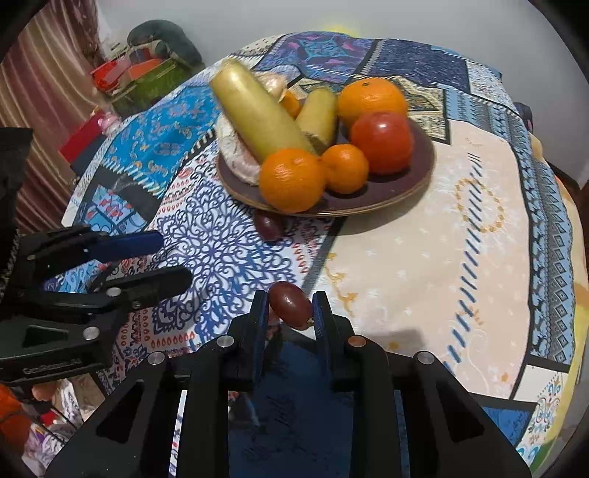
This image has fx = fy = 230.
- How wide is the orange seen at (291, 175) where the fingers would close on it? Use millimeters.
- Approximately 36 millimeters
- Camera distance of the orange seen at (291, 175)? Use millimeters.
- Approximately 113 millimeters
